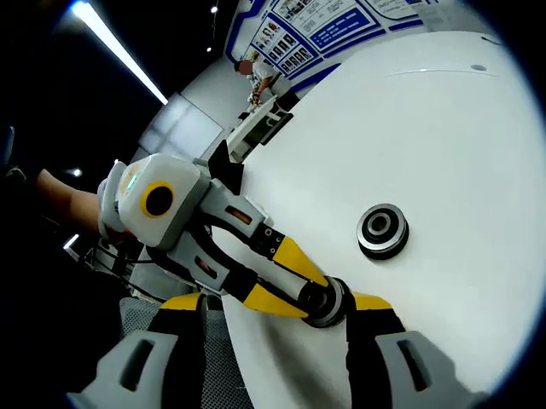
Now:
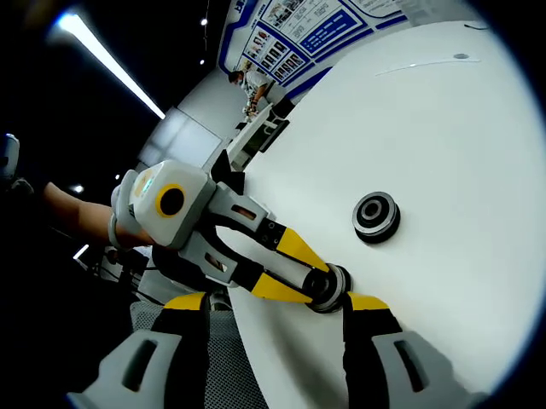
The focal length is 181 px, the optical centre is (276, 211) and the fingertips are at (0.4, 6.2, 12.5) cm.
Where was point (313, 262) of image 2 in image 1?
[311, 275]
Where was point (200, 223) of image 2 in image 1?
[191, 223]
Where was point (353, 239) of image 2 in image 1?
[356, 252]
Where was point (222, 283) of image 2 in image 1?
[212, 290]
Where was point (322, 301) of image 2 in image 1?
[319, 317]
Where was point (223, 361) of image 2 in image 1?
[212, 363]
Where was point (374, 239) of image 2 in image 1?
[378, 256]
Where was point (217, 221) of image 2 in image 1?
[211, 221]
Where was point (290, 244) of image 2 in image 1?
[287, 255]
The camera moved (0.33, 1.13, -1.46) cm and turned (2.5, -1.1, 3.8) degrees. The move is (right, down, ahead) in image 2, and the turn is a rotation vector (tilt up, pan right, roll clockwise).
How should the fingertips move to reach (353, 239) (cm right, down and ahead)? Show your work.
In image 1: (356, 252)
Lens distortion: too large to triangulate
Depth ≈ 15.7 cm
Right of the camera ≈ 7.2 cm
Down from the camera ≈ 2.6 cm
From the fingertips = (right, down, depth) - fingertips = (7.2, 2.6, 15.7) - (0.4, 6.2, 12.5) = (6.8, -3.6, 3.2) cm
Between the fingers? no
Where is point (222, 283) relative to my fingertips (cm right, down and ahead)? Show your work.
In image 1: (212, 290)
Lens distortion: too large to triangulate
Depth ≈ 14.1 cm
Right of the camera ≈ -4.6 cm
Down from the camera ≈ 6.2 cm
From the fingertips = (right, down, depth) - fingertips = (-4.6, 6.2, 14.1) - (0.4, 6.2, 12.5) = (-5.0, 0.0, 1.6) cm
Between the fingers? no
